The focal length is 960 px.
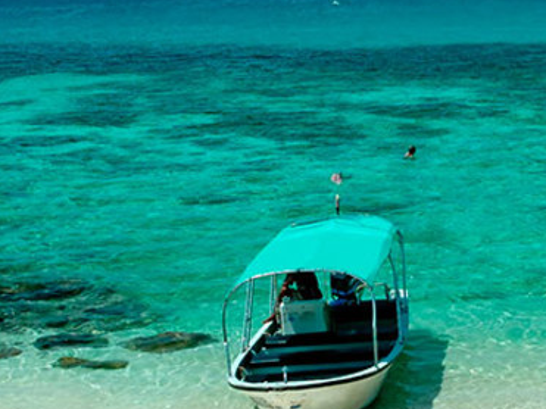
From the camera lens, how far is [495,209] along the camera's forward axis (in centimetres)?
2755

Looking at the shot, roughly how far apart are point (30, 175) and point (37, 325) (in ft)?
52.8

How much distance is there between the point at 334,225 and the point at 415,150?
19.3 metres

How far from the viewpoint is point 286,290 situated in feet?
53.6

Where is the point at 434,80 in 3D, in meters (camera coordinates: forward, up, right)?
(56.10, 7.27, 9.43)

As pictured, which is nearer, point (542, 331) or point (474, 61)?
point (542, 331)

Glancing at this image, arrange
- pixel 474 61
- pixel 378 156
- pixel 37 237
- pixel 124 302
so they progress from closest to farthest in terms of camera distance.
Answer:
pixel 124 302 < pixel 37 237 < pixel 378 156 < pixel 474 61

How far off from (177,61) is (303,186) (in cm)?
4413

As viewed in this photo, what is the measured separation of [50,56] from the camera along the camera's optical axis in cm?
8186

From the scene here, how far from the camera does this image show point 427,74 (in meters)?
59.0

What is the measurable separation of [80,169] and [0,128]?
11.6 m

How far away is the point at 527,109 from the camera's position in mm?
43878

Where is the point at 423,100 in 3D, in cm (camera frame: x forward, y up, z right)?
(4824, 522, 752)

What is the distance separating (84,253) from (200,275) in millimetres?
4059

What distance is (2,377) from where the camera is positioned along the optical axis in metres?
18.0

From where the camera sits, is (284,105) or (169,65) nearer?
(284,105)

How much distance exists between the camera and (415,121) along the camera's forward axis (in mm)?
42300

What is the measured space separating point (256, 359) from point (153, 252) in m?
10.6

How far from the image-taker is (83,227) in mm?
28165

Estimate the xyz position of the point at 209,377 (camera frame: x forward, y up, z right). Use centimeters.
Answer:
(1712, -305, -111)

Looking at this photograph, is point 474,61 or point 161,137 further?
point 474,61

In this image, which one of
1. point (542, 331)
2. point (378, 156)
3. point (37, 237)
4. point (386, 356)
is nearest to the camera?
point (386, 356)

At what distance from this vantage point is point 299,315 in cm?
1563
